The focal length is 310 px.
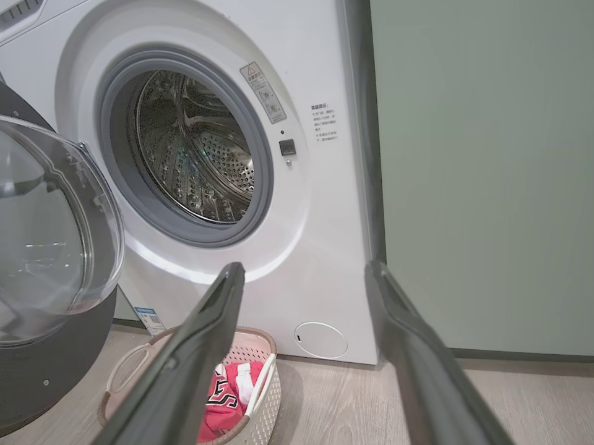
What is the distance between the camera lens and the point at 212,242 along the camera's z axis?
606 millimetres

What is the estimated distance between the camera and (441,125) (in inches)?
15.39

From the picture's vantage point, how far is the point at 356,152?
0.428 m

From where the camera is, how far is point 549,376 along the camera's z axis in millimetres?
543

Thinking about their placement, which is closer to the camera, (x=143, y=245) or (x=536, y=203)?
(x=536, y=203)

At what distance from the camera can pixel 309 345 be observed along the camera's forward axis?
639 mm

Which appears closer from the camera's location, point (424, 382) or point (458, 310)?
point (424, 382)

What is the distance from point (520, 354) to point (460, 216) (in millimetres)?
311

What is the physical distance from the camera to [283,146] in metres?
0.467

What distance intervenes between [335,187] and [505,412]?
50.9 cm

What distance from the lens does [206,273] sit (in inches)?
25.46

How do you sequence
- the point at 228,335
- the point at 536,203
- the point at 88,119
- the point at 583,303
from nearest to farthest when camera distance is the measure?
the point at 228,335
the point at 536,203
the point at 583,303
the point at 88,119

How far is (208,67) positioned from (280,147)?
14.8 cm

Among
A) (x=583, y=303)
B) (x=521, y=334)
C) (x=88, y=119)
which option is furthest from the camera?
(x=88, y=119)

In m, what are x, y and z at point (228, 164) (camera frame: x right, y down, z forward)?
(-0.170, -0.144, 0.772)

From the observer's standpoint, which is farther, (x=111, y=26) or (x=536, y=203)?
(x=111, y=26)

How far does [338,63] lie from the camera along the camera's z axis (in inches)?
15.01

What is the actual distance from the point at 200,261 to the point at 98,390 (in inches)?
18.42

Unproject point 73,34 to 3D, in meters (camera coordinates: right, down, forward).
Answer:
(-0.339, -0.287, 0.475)

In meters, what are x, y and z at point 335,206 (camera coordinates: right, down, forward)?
(0.060, -0.024, 0.468)

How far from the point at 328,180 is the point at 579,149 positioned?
31.3 centimetres

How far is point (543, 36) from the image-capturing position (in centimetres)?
32.4

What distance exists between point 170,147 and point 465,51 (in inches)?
24.04
